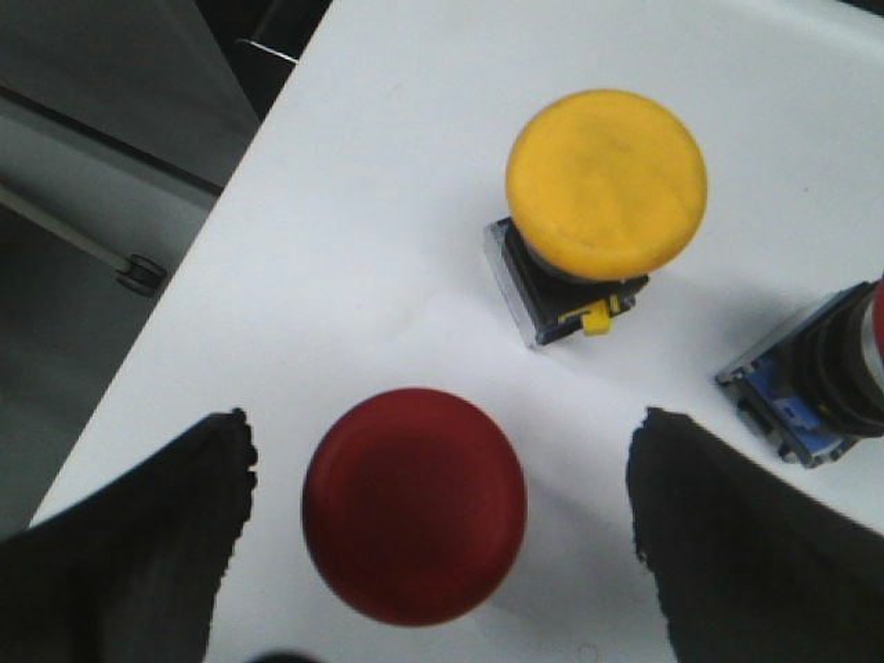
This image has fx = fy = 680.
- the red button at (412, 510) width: 3.8 cm
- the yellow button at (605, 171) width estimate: 3.8 cm
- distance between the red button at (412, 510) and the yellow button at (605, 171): 7.1 cm
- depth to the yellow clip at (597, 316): 16.2 cm
